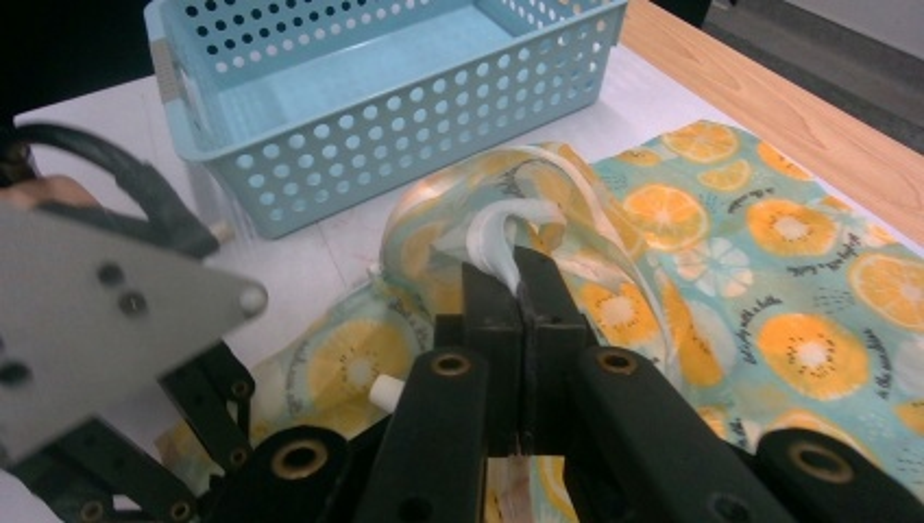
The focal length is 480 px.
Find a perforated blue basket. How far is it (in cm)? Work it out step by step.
Pixel: (443, 92)
Edges: (168, 118), (554, 118)
Span in the image = 554 - 168 = 386 px
True span ≈ 25.2 cm
Depth = focal length * true span / span in the image = 480 * 25.2 / 386 = 31.3 cm
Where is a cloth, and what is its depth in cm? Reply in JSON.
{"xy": [733, 275], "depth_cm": 26.9}
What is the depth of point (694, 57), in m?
0.431
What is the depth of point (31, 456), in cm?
12.6
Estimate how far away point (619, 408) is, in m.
0.061
